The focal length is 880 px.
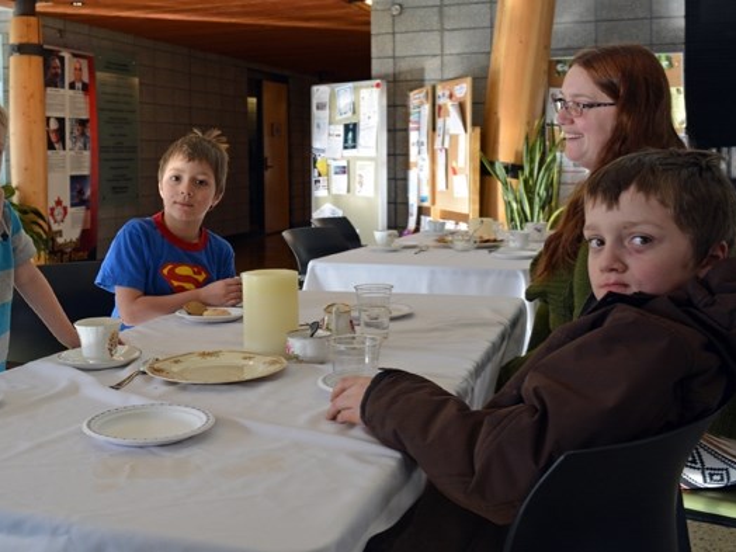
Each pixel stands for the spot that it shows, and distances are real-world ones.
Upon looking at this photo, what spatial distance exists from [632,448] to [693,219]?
1.33 ft

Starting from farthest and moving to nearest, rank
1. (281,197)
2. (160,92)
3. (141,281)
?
(281,197), (160,92), (141,281)

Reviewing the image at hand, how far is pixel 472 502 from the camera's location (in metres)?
0.97

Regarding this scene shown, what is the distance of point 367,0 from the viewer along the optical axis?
7.62 metres

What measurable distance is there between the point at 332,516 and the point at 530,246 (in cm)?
315

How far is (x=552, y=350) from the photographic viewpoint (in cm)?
114

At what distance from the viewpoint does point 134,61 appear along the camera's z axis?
9.44m

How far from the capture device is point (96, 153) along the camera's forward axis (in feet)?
28.0

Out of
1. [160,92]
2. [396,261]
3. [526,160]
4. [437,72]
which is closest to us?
[396,261]

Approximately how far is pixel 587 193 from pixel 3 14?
810 centimetres

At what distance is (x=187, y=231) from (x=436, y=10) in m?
5.45

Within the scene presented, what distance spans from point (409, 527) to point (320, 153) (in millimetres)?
6617

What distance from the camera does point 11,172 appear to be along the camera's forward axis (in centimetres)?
740

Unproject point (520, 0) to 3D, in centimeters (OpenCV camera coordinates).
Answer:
(106, -193, 625)

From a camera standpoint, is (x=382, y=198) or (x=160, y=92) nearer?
(x=382, y=198)

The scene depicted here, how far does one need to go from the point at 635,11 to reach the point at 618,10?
123 millimetres

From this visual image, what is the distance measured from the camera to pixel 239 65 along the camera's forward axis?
39.8 ft

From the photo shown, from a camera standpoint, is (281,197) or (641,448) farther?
(281,197)

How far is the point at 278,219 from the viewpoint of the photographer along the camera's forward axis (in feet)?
44.8

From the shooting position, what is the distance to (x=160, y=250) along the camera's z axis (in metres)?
2.28

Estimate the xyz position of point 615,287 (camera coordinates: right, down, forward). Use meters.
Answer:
(0.33, 0.02, 1.21)

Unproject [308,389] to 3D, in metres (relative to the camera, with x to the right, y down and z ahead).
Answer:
(-0.09, 0.17, 1.32)
